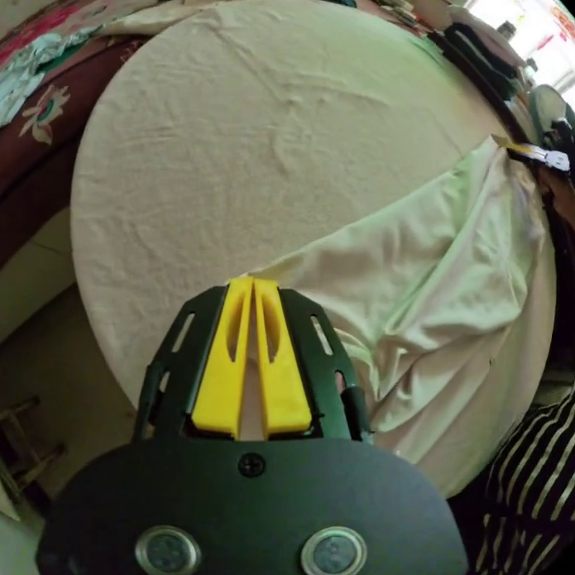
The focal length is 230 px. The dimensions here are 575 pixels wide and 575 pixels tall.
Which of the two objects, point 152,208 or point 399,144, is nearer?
point 152,208

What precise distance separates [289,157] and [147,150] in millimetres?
131

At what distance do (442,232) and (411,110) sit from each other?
0.641 feet

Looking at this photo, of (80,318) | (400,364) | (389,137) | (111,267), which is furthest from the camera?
(80,318)

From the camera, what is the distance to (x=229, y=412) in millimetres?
61

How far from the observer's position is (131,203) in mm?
154

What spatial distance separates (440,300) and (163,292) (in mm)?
250

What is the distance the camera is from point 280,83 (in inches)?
8.11

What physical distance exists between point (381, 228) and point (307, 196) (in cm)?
7.6

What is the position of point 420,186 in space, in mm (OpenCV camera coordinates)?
(157, -114, 232)

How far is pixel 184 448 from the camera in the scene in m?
0.045

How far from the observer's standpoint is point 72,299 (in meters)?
0.667

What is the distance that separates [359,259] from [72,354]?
1090 millimetres

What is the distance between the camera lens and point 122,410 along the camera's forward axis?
0.713 m

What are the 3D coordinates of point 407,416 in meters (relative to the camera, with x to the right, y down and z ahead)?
(0.108, 0.111, 0.172)

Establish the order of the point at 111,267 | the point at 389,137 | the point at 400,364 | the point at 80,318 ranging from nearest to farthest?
the point at 111,267 → the point at 400,364 → the point at 389,137 → the point at 80,318

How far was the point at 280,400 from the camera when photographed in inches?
2.61

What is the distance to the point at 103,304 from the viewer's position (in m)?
0.141

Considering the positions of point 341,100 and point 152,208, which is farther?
point 341,100

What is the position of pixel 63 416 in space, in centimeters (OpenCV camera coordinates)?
(-97.5, 59.7, 61.4)

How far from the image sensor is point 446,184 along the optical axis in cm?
24.8

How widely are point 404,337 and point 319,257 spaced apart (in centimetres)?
10.1

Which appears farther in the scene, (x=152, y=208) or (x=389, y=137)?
(x=389, y=137)
